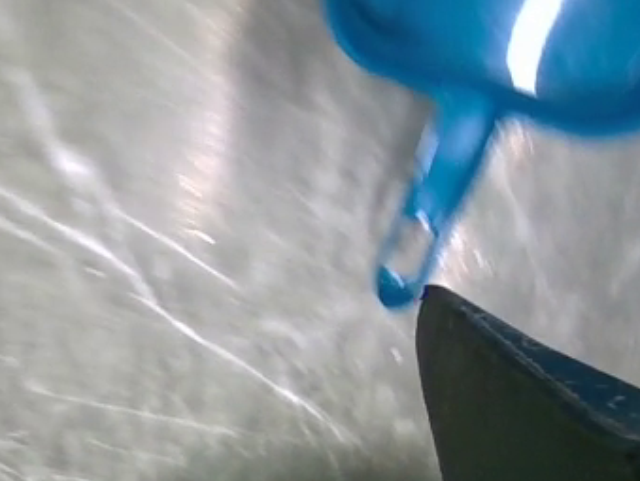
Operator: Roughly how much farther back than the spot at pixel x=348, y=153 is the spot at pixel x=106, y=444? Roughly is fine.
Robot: 64 mm
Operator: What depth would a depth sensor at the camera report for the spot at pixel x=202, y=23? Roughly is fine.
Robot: 253 mm
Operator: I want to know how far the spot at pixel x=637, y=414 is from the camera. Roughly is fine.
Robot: 90 mm
